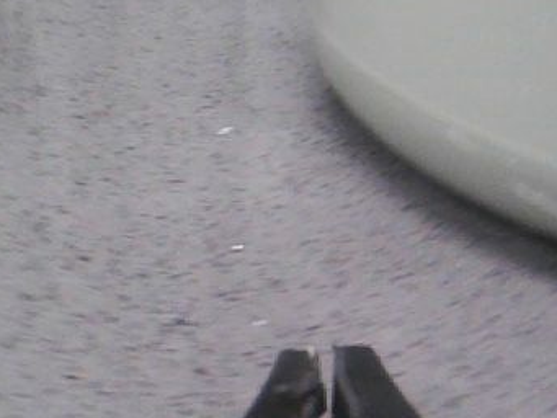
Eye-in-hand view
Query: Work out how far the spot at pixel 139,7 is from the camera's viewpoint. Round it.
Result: Its depth is about 0.37m.
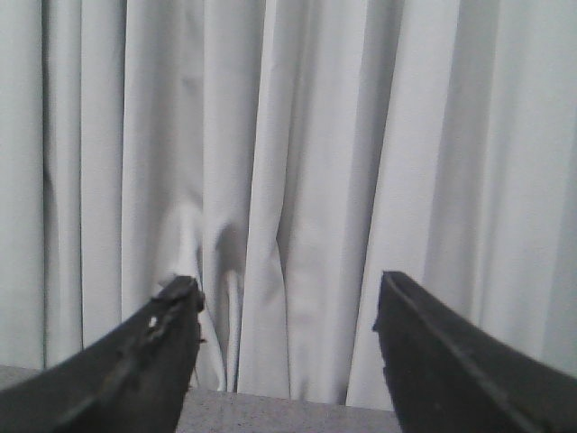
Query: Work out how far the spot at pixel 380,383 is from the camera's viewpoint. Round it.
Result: Its depth is about 0.64m.
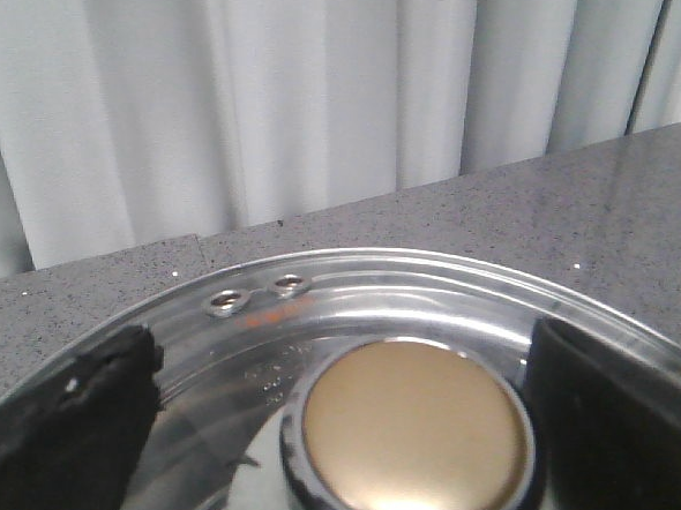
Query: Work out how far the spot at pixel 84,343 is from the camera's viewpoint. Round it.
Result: Its depth is about 0.20m.
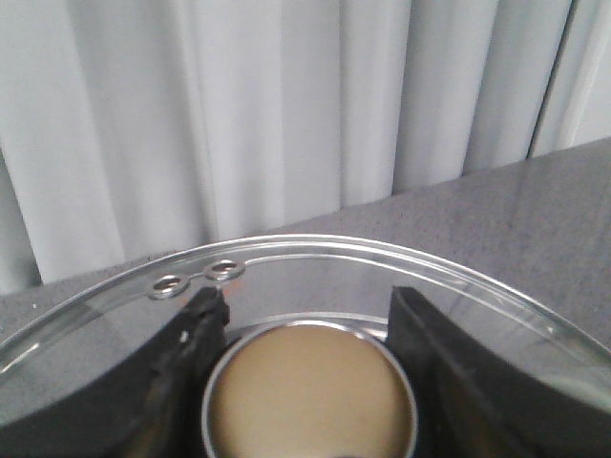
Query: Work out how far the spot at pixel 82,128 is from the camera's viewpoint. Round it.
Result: Its depth is about 0.40m.
